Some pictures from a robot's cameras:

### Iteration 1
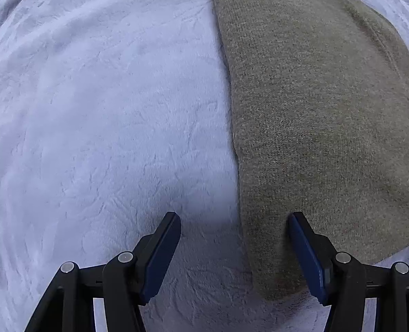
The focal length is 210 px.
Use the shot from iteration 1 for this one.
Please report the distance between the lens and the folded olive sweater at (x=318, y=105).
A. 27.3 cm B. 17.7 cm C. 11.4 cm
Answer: C. 11.4 cm

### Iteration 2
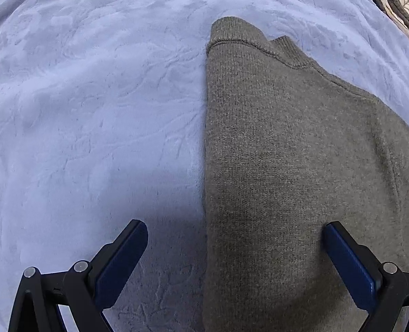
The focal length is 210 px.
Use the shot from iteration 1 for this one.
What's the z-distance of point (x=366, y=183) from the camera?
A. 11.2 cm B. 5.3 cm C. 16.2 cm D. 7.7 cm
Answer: A. 11.2 cm

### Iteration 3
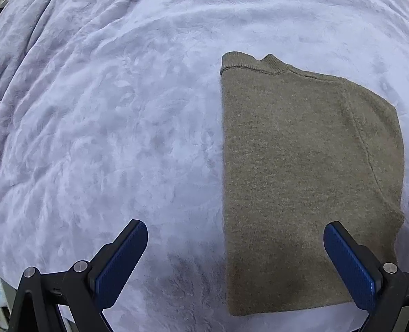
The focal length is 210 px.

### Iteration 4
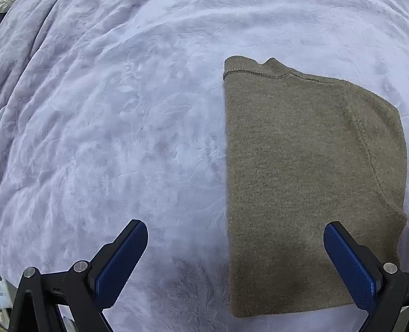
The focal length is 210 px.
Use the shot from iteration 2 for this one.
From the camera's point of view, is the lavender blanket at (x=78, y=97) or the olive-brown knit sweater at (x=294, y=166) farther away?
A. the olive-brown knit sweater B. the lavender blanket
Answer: B. the lavender blanket
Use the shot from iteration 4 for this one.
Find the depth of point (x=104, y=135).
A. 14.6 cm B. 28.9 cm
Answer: B. 28.9 cm
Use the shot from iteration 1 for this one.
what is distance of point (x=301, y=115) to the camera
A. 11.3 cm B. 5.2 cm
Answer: A. 11.3 cm
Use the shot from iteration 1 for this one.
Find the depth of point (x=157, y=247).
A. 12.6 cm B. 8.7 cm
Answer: B. 8.7 cm
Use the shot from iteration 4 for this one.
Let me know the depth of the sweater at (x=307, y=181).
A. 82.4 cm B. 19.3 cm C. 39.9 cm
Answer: B. 19.3 cm
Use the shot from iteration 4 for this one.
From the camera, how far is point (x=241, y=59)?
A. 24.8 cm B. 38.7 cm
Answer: A. 24.8 cm
